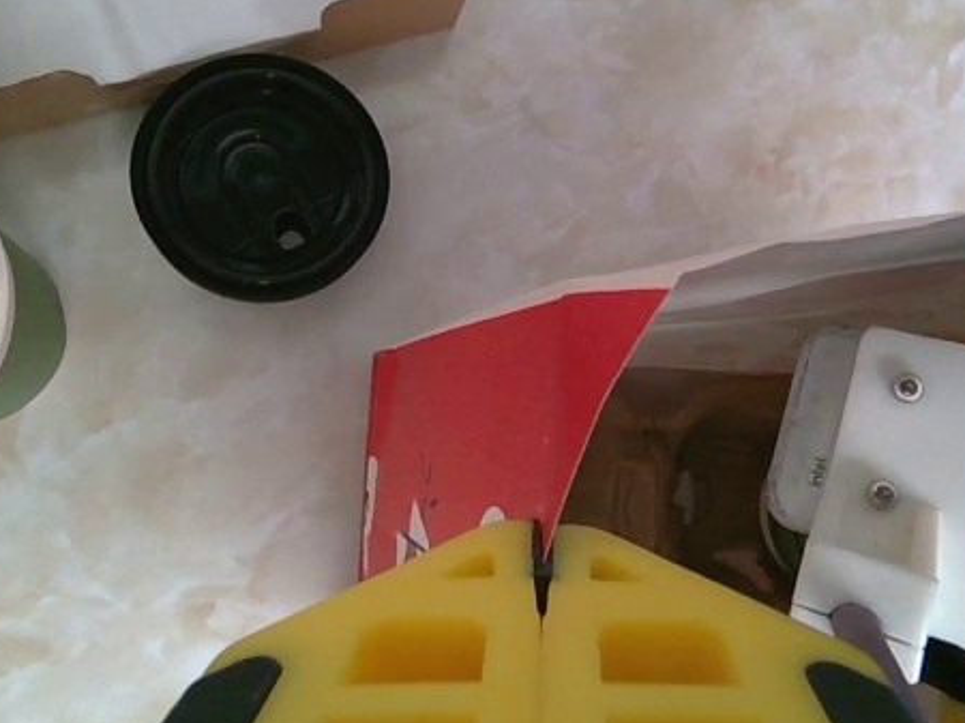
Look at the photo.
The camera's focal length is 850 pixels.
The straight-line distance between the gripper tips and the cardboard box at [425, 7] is 0.280 m.
